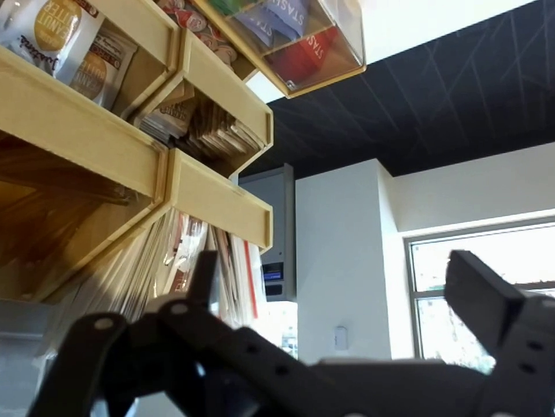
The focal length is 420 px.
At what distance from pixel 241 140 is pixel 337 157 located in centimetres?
202.2

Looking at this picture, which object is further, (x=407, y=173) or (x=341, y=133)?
(x=407, y=173)

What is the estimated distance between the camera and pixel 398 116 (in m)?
2.193

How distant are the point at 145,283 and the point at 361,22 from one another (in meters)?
0.391

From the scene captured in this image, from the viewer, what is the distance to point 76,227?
37.1cm

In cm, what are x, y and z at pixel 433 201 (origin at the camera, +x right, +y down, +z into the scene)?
(88.8, -4.1, 248.1)

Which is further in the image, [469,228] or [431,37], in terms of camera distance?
[469,228]

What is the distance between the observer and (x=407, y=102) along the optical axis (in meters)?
2.102

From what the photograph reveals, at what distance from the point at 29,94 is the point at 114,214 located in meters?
0.127

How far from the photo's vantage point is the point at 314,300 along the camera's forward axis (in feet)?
7.149

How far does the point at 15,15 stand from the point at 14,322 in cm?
26.8

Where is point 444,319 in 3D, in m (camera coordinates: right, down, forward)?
(0.907, 0.607, 2.359)

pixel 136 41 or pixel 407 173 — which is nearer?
pixel 136 41

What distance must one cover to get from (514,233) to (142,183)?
2.520m

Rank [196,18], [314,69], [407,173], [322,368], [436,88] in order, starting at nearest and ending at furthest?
[322,368], [196,18], [314,69], [436,88], [407,173]

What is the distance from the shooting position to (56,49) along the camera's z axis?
1.129 feet

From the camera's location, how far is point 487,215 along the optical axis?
2337 millimetres

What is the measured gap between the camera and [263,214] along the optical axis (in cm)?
46.9

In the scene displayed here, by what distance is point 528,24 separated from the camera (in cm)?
170.7

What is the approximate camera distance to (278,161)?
2477 millimetres

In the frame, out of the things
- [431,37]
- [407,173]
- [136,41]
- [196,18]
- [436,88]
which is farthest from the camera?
[407,173]

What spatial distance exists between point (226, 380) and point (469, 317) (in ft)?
0.309

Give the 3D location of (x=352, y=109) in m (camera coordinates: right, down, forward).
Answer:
(0.364, -0.483, 2.089)
